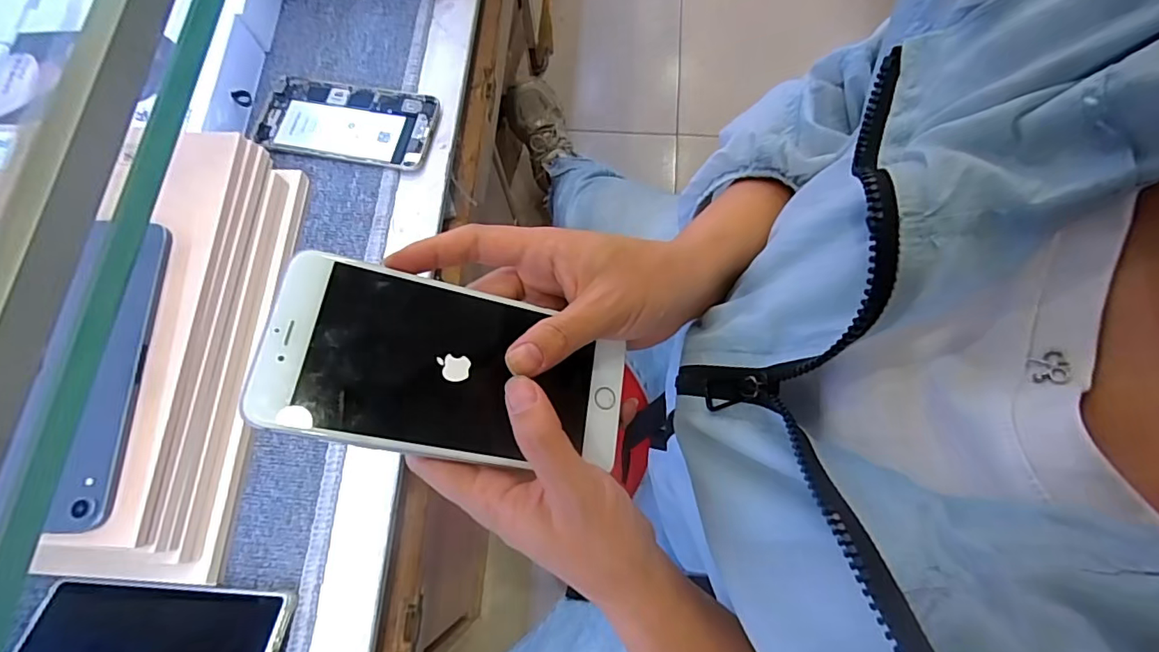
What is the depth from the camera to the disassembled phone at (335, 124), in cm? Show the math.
Edges: (264, 109), (432, 135)
True size across the line of sight ≈ 15.1 cm
Size in pixels = √((432 - 264)² + (135 - 109)²) = 170 px
Focal length ≈ 530 px
Depth = focal length · true size / size in pixels = 530 · 15.1 / 170 = 47.1 cm
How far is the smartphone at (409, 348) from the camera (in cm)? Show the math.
Edges: (260, 338), (619, 404)
True size across the line of sight ≈ 15.9 cm
Size in pixels = √((619 - 260)² + (404 - 338)²) = 365 px
Depth = focal length · true size / size in pixels = 530 · 15.9 / 365 = 23.1 cm
